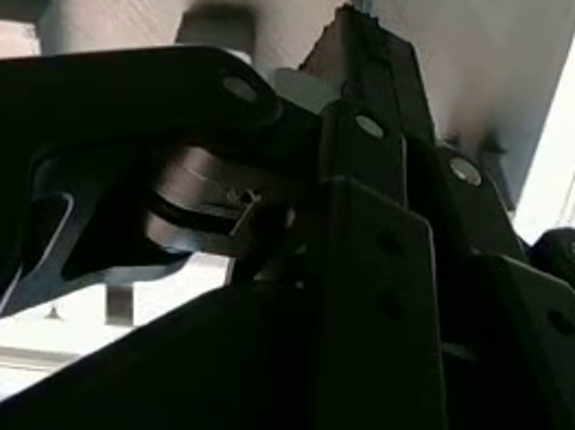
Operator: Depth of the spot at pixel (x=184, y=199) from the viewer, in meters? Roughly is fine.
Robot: About 0.11m.
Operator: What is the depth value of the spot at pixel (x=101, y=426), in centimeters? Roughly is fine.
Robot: Approximately 7cm.
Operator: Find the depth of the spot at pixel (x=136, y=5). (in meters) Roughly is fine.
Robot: Depth: 0.19m.
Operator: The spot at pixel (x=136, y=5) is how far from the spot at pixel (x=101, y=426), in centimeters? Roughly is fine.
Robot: Approximately 14cm.
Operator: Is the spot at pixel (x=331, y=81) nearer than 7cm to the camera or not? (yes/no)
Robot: no
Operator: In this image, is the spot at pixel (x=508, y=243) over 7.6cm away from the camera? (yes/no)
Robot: yes
